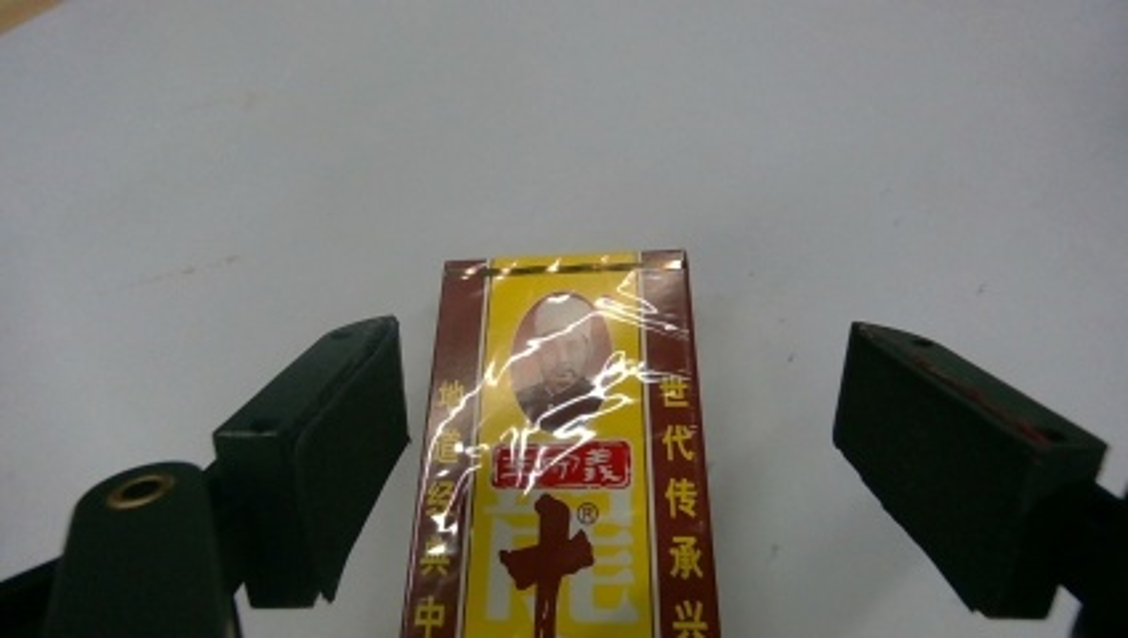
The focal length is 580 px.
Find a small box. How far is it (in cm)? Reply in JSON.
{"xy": [562, 538], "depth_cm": 11.0}
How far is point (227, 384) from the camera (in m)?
0.160
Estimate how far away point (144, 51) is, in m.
0.228
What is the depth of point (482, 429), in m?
0.121
